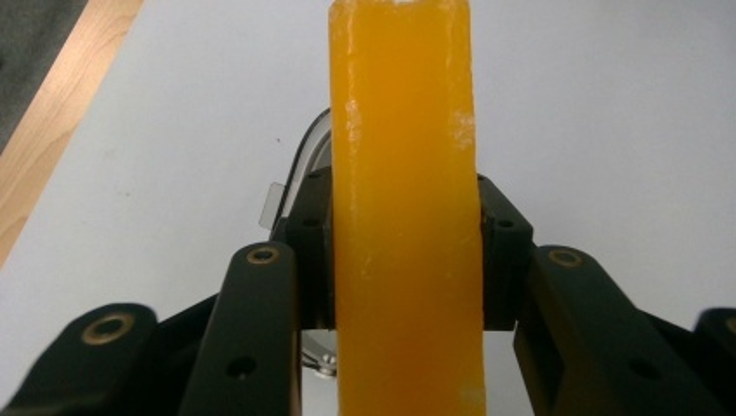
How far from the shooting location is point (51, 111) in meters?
0.275

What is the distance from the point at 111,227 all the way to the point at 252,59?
139 mm

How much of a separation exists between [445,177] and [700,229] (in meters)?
0.212

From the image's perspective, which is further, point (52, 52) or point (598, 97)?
point (52, 52)

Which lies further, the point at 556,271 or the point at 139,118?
the point at 139,118

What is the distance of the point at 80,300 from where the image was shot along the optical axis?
0.225 metres

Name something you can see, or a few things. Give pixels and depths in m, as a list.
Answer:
- orange sponge (403, 215): 0.081 m

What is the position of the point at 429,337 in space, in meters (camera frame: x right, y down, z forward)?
(0.013, 0.027, 0.080)

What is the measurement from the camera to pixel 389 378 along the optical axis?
7.9 cm

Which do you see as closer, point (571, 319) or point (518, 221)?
point (571, 319)

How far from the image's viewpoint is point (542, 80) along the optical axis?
0.228 meters

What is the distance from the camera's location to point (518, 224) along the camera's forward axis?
0.266 ft

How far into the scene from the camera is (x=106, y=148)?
0.796ft

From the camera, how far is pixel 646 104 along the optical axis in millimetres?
221

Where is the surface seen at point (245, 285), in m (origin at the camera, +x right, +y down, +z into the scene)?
(-0.022, 0.014, 0.069)

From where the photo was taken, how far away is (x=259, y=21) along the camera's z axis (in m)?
0.251

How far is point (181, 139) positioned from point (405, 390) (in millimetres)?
221

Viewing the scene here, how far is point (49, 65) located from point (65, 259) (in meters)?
1.144
